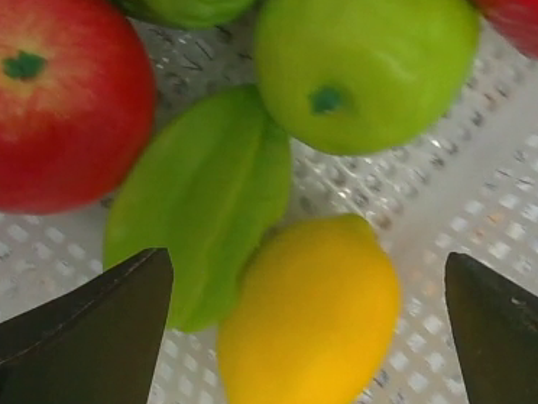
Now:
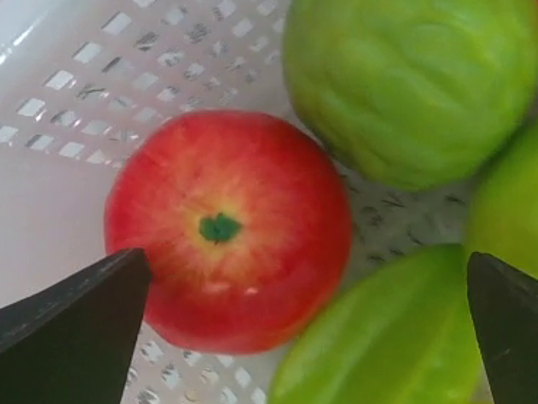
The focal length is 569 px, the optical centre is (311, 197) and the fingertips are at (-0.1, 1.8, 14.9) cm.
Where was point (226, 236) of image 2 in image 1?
[32, 73]
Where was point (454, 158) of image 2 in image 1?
out of view
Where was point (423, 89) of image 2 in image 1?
out of view
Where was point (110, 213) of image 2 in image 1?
out of view
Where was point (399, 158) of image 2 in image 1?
out of view
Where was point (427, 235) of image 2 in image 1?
[225, 85]
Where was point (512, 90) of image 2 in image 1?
out of view
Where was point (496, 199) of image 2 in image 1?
[273, 18]
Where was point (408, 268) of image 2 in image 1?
[213, 105]
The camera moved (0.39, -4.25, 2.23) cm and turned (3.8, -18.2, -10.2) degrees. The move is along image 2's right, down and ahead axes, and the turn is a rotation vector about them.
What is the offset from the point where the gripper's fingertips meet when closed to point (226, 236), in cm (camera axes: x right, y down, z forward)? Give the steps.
In image 1: (32, 73)
Lens distortion: small
Without the rotation = (32, 73) rotated by (-3.8, 18.2, 10.2) degrees = (253, 94)
Disparity in y = 94 - 236 = -142 px
Pixels from centre = 94 - 197 = -103 px
Depth = (focal length × move down - pixels from centre × move ahead) / disparity = (569 × (-4.25) - (-103) × 2.23) / (-142) = (-2418.25 - (-229.69)) / (-142) = -2188.56 / (-142) = 15.4 cm
Right of the camera = (x - centre x) × depth / focal length = (226 - 311) × 15.4 / 569 = -2.3 cm
Down from the camera = (y - centre y) × depth / focal length = (236 - 197) × 15.4 / 569 = 1.1 cm
From the fingertips = (right, down, depth) - fingertips = (-2.3, 1.1, 15.4) - (-0.1, 1.8, 14.9) = (-2.2, -0.7, 0.5) cm
Between the fingers? maybe
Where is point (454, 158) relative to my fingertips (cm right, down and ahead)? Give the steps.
In image 1: out of view, so can't triangulate
Depth by eye ≈ 15.4 cm
Right of the camera = (x - centre x) × depth / focal length = (454 - 311) × 15.4 / 569 = 3.9 cm
Down from the camera = (y - centre y) × depth / focal length = (158 - 197) × 15.4 / 569 = -1.1 cm
From the fingertips = (right, down, depth) - fingertips = (3.9, -1.1, 15.4) - (-0.1, 1.8, 14.9) = (4.0, -2.9, 0.5) cm
Between the fingers? no
